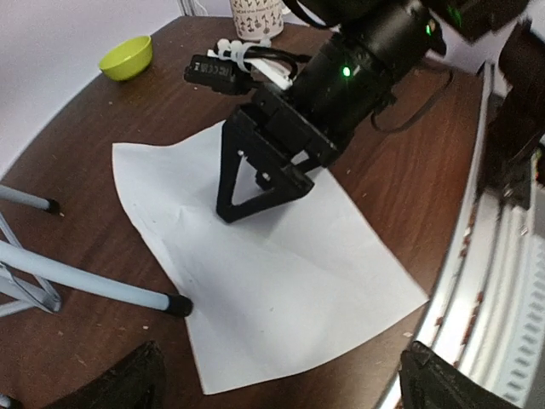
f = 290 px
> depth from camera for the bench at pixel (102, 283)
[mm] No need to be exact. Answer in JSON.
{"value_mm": 165}
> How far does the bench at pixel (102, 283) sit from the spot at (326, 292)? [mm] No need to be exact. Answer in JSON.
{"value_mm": 171}
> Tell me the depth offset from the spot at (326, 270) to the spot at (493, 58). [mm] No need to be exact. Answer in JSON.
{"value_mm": 128}
